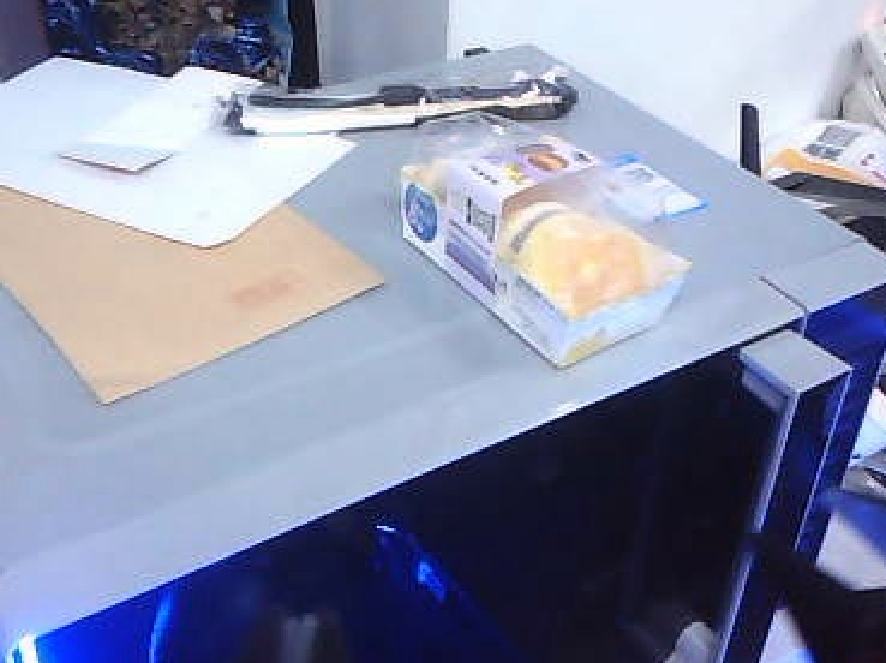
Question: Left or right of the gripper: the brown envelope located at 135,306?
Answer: left

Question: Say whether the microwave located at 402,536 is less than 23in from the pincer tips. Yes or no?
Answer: yes

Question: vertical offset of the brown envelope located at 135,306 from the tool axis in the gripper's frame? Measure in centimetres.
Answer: down by 20.3cm

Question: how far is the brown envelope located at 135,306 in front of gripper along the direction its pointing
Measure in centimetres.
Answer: 33.6cm

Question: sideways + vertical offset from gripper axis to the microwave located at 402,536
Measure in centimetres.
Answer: right by 0.6cm, down by 24.9cm

